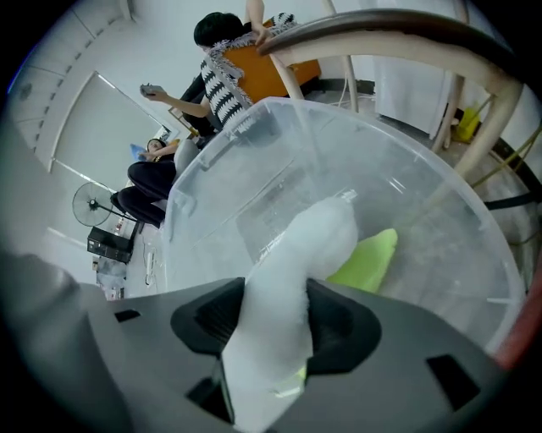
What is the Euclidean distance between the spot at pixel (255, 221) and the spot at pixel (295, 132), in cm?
35.4 cm
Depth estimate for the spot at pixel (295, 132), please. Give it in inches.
11.7 in
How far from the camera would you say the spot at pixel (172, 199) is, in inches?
13.1 in
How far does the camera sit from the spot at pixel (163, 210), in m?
0.928 m
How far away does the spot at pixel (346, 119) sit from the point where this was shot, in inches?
5.6 in
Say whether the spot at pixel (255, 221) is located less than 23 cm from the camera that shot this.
No
